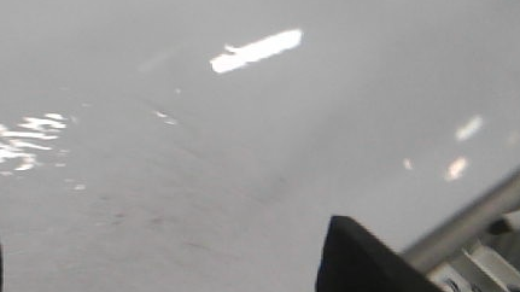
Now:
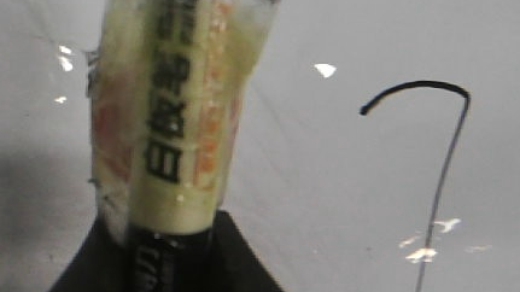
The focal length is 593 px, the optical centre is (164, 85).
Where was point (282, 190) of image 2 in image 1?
[198, 160]
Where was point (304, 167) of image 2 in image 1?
[207, 138]
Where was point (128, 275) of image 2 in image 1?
on the gripper
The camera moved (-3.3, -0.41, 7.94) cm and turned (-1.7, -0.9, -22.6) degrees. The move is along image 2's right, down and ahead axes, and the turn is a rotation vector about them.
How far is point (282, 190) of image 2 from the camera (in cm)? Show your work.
Same point in image 1: (198, 160)
Lens distortion: small
Corrected for the turn = (198, 160) rotated by (1.7, 0.9, 22.6) degrees = (179, 152)
Shift in x = 179 - 282 = -103 px
Pixels from centre = 179 - 164 = 15 px
Depth = (focal length * move right - pixels from centre * move ahead) / shift = (593 * (-3.3) - 15 * 7.94) / (-103) = (-1956.9 - 119.1) / (-103) = -2076 / (-103) = 20.2 cm
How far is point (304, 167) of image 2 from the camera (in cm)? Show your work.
Same point in image 1: (207, 138)
Lens distortion: small
Corrected for the turn = (207, 138) rotated by (1.7, 0.9, 22.6) degrees = (196, 135)
Shift in x = 196 - 304 = -108 px
Pixels from centre = 196 - 164 = 32 px
Depth = (focal length * move right - pixels from centre * move ahead) / shift = (593 * (-3.3) - 32 * 7.94) / (-108) = (-1956.9 - 254.08) / (-108) = -2210.98 / (-108) = 20.5 cm
